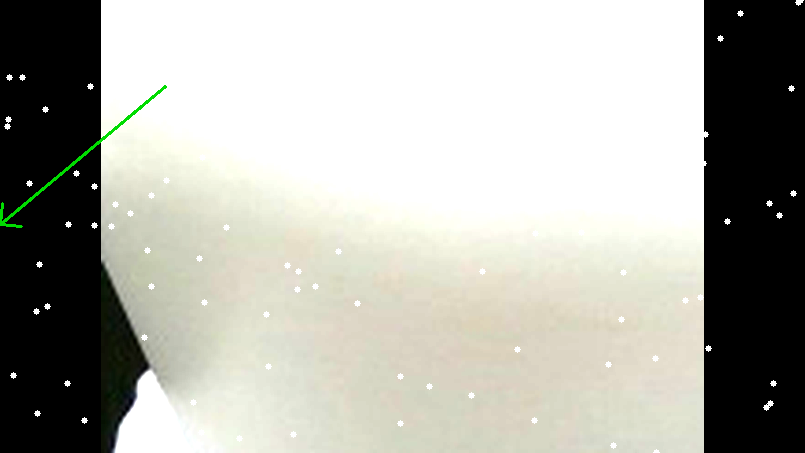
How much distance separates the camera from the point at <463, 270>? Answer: ~0.046 meters
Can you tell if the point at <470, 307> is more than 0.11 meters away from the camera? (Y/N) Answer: N
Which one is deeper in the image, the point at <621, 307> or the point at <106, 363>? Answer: the point at <106, 363>
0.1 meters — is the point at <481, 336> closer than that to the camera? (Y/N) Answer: Y
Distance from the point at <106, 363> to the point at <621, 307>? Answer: ~0.056 meters
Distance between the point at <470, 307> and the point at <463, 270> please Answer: ~0.003 meters
